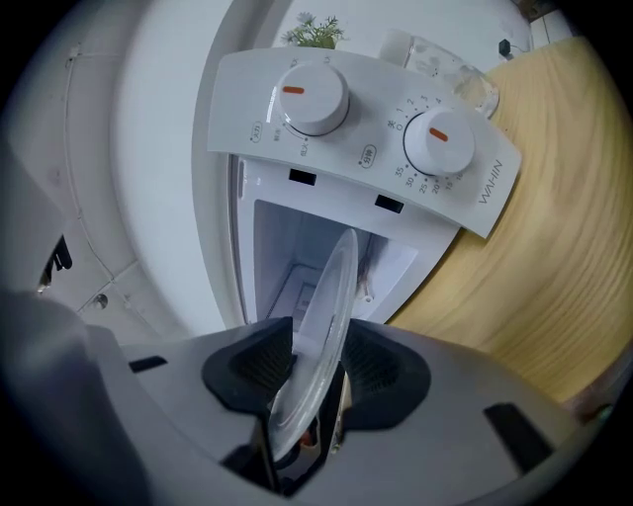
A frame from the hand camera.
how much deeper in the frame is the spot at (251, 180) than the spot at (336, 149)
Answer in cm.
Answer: 5.2
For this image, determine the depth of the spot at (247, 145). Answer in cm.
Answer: 8.3
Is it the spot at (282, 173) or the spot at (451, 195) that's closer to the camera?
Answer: spot at (451, 195)
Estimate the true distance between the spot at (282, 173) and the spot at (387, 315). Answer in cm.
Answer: 21.7
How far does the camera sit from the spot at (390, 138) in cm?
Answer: 6.8
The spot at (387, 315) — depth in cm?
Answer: 18.9
